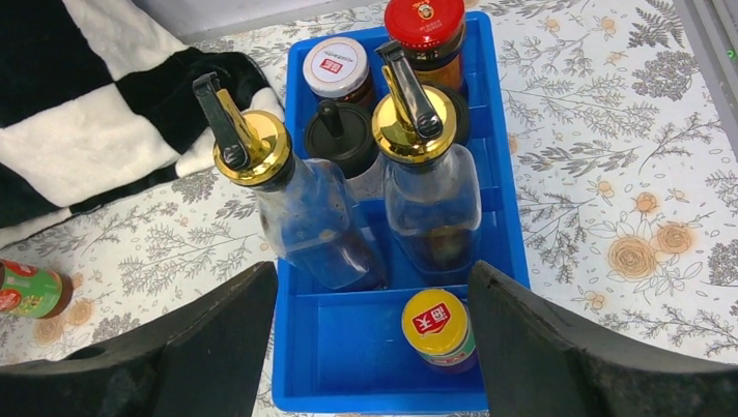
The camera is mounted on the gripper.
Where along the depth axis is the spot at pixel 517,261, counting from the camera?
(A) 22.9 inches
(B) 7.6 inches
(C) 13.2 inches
(C)
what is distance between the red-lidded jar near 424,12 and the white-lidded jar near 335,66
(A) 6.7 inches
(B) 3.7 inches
(B)
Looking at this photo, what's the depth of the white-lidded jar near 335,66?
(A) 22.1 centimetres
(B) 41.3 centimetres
(B)
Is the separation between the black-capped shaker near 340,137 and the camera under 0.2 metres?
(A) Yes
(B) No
(B)
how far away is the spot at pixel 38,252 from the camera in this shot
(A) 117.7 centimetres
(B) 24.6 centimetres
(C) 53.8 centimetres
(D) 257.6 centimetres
(C)
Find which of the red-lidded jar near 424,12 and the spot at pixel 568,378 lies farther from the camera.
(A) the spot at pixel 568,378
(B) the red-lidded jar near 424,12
(B)
